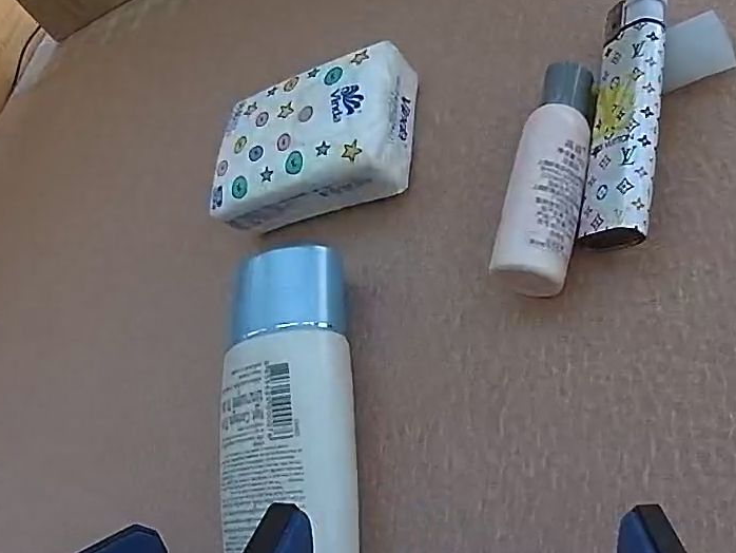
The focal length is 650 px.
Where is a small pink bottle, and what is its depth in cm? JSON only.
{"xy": [549, 171], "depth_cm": 17.1}
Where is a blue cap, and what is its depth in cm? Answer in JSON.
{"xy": [291, 286], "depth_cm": 19.2}
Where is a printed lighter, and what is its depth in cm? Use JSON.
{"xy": [631, 67], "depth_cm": 16.8}
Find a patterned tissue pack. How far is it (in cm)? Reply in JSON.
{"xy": [314, 142], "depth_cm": 20.2}
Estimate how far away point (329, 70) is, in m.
0.212
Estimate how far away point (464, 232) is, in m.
0.200
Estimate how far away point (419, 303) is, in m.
0.201
